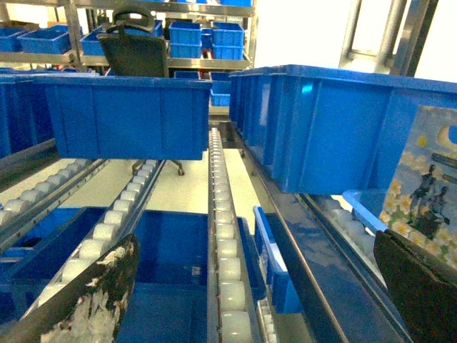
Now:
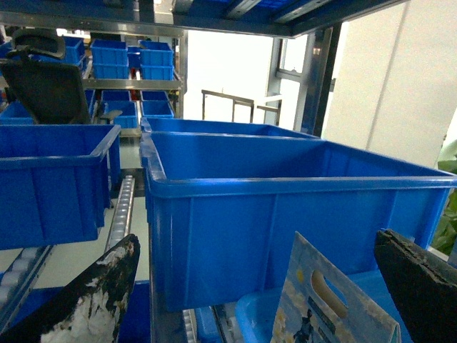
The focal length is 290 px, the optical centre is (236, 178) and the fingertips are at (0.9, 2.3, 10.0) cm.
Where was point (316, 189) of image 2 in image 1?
[428, 87]
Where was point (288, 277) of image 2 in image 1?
[406, 149]
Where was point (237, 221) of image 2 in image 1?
[354, 112]
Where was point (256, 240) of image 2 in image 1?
[367, 135]
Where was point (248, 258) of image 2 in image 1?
[358, 152]
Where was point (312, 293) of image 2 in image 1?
[438, 147]
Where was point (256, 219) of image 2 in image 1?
[371, 113]
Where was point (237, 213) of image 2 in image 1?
[355, 103]
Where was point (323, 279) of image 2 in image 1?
[452, 131]
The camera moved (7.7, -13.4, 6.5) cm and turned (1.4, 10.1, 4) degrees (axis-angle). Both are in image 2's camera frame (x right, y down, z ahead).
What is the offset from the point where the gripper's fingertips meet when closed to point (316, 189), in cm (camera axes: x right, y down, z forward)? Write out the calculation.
Same point in image 1: (428, 87)
Lens distortion: small
With the camera's turn undone = (428, 87) rotated by (-1.4, -10.1, -4) degrees = (355, 92)
Shift in y = 92 - 189 = -97 px
Pixels from centre = 92 - 178 = -86 px
Depth = (focal length * move down - pixels from centre * move ahead) / shift = (290 * (-13.4) - (-86) * 6.5) / (-97) = (-3886 - (-559)) / (-97) = -3327 / (-97) = 34.3 cm
Right of the camera = (x - centre x) * depth / focal length = (316 - 236) * 34.3 / 290 = 9.5 cm
Down from the camera = (y - centre y) * depth / focal length = (189 - 178) * 34.3 / 290 = 1.3 cm
Offset = (right, down, depth) - fingertips = (9.5, 1.3, 34.3) - (0.9, 2.3, 10.0) = (8.6, -1.0, 24.3) cm
If I closed now, would that point be between the fingertips? no
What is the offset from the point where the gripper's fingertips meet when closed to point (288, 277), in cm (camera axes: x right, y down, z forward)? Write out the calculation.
Same point in image 1: (406, 149)
Lens distortion: small
With the camera's turn undone = (406, 149) rotated by (-1.4, -10.1, -4) degrees = (341, 149)
Shift in y = 149 - 277 = -128 px
Pixels from centre = 149 - 178 = -29 px
Depth = (focal length * move down - pixels from centre * move ahead) / shift = (290 * (-13.4) - (-29) * 6.5) / (-128) = (-3886 - (-188.5)) / (-128) = -3697.5 / (-128) = 28.9 cm
Right of the camera = (x - centre x) * depth / focal length = (288 - 236) * 28.9 / 290 = 5.2 cm
Down from the camera = (y - centre y) * depth / focal length = (277 - 178) * 28.9 / 290 = 9.9 cm
Offset = (right, down, depth) - fingertips = (5.2, 9.9, 28.9) - (0.9, 2.3, 10.0) = (4.3, 7.6, 18.9) cm
If I closed now, would that point be between the fingertips? no
